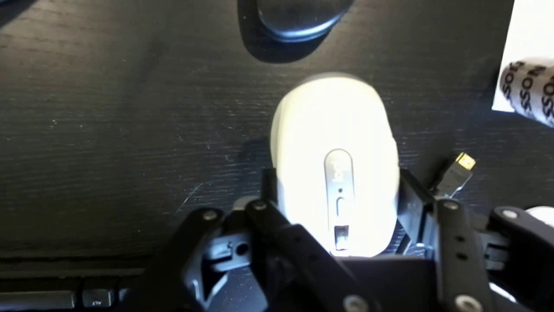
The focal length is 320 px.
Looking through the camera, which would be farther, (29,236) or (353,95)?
(29,236)

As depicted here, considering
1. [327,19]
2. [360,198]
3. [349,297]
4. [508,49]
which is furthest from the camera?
[508,49]

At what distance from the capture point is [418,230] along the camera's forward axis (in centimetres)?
13.7

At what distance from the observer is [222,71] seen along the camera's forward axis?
9.59 inches

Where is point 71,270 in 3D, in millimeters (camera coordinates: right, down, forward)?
(-152, 83, 232)

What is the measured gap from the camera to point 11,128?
0.757 ft

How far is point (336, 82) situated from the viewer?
15.5 centimetres

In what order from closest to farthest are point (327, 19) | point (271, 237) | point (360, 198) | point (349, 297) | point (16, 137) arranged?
point (349, 297) < point (271, 237) < point (360, 198) < point (327, 19) < point (16, 137)

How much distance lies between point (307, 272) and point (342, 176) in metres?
0.076

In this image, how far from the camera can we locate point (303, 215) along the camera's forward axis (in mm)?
151

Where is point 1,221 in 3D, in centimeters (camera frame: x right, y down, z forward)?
(-21.1, 4.9, 24.2)

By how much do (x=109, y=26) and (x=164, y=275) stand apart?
20.9 centimetres

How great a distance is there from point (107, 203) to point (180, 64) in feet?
0.401

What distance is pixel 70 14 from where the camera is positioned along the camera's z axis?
0.730ft

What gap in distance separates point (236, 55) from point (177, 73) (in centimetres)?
4.7

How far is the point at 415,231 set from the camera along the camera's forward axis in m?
0.140

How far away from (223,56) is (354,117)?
5.20 inches

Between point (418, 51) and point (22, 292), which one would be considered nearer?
point (22, 292)

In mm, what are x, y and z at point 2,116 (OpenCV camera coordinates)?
(-199, -29, 229)

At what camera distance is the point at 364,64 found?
25.8cm

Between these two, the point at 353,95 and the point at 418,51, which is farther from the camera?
the point at 418,51

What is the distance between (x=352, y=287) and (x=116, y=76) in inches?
9.02

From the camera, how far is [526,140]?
0.290 m
